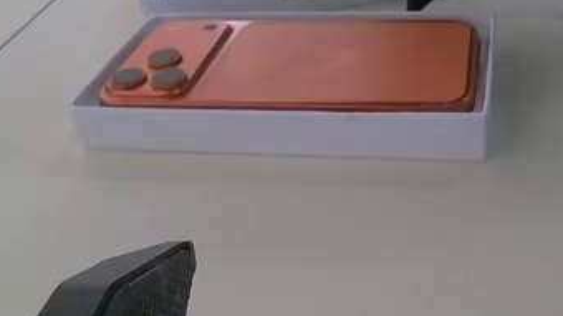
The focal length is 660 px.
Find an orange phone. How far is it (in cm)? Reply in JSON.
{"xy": [212, 63], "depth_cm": 28.3}
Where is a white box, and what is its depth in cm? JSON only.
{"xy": [282, 133], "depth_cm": 26.3}
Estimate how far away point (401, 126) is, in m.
0.249
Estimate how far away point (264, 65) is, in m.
0.277
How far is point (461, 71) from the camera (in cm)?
25.6
